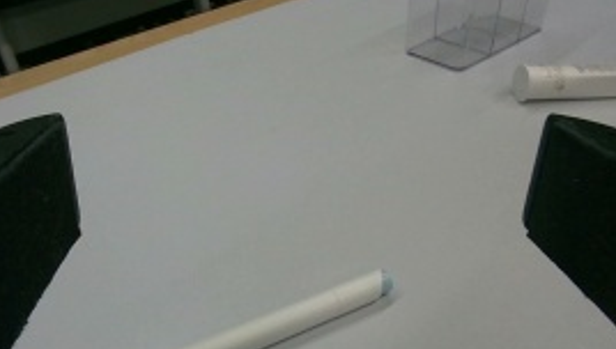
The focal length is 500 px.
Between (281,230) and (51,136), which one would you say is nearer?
(51,136)

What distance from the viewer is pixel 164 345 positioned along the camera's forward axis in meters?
0.221

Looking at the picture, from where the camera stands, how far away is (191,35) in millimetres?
517

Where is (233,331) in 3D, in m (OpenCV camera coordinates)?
(-0.032, 0.067, 0.214)

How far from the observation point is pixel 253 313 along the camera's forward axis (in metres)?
0.234

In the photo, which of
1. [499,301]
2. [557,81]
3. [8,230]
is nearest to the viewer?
[8,230]

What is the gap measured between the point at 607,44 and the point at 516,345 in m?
0.337

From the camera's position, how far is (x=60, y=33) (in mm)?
1655

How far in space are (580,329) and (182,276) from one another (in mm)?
183

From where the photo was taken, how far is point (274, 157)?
0.333 meters

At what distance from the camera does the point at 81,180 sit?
322 millimetres

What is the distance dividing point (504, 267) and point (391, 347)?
0.074 metres

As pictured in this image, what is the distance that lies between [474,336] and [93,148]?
277 millimetres

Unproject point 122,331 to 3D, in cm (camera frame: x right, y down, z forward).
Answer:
(-8.6, 7.3, 22.7)

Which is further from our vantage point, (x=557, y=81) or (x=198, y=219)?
(x=557, y=81)

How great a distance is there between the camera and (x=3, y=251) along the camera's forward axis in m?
0.069

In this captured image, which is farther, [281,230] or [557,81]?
[557,81]

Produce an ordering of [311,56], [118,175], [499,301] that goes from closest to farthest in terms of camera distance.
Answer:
1. [499,301]
2. [118,175]
3. [311,56]

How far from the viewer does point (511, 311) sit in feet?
0.762

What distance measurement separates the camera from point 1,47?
1508mm

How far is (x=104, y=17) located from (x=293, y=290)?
1.756 metres

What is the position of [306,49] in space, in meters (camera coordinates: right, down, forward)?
(-0.002, -0.119, 0.472)
